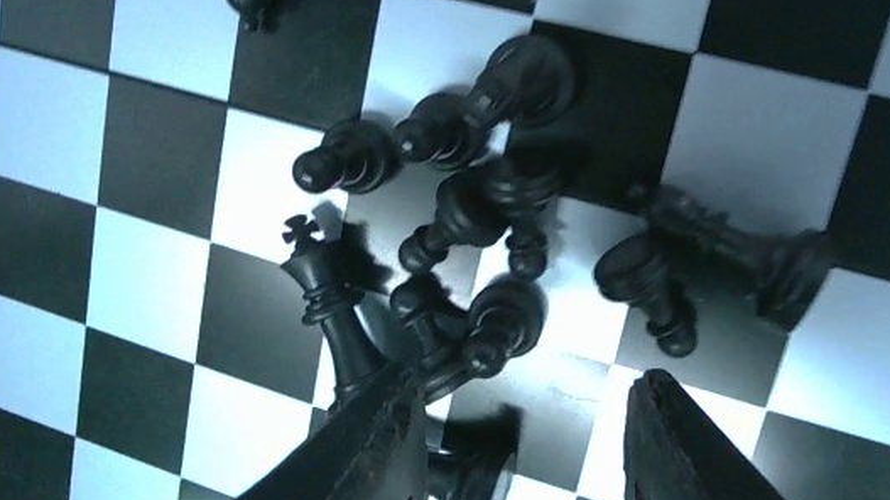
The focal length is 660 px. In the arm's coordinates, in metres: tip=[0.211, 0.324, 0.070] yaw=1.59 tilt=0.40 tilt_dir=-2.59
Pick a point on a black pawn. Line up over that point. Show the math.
Black pawn: at (630, 271)
Where the gripper would land: (576, 298)
Gap right in the image ~ 0.012 m
Gap up in the image ~ 0.011 m
Image right, in the arm's axes = (cos(yaw), sin(yaw)) = (cos(1.59), sin(1.59)) = (-0.019, 1.000)
Image up, in the arm's axes = (-sin(yaw), cos(yaw)) = (-1.000, -0.019)
Move = gap right * image right + gap up * image up = 0.012 * (-0.019, 1.000) + 0.011 * (-1.000, -0.019) = (-0.011, 0.012) m
Target = tip + move = (0.211, 0.324) + (-0.011, 0.012) = (0.200, 0.336) m
Distance to move = sqrt((-0.011)**2 + 0.012**2) = 0.016 m
Already lined up (within 0.02 m)? 0.016 < 0.02, so yes
